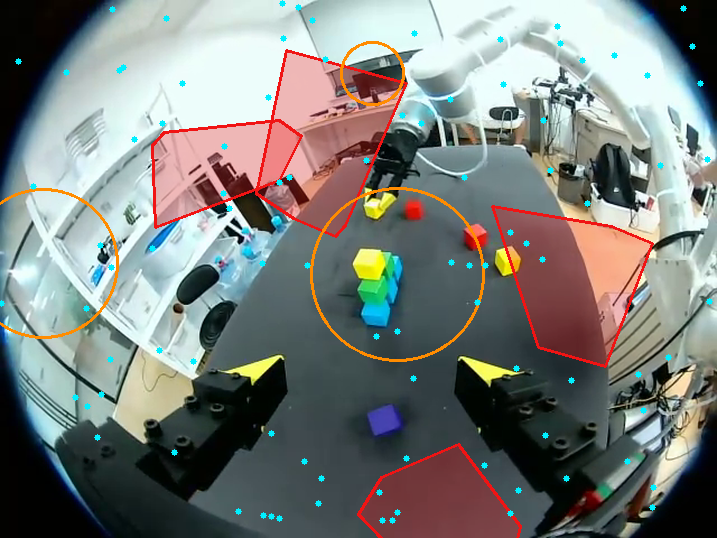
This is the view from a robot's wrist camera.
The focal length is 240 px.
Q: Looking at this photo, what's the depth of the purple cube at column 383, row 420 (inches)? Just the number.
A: 8.7
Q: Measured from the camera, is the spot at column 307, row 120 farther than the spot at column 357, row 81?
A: Yep.
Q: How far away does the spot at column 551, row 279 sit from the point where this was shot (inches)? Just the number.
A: 11.5
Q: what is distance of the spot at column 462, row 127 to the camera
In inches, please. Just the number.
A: 76.1
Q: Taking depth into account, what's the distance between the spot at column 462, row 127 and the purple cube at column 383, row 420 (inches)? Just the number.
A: 100.6
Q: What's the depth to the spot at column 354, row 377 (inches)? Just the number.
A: 11.7
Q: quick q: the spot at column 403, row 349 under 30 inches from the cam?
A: Yep.
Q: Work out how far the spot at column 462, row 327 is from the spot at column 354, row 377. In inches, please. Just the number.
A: 6.3
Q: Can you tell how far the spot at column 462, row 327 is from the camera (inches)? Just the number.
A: 11.8
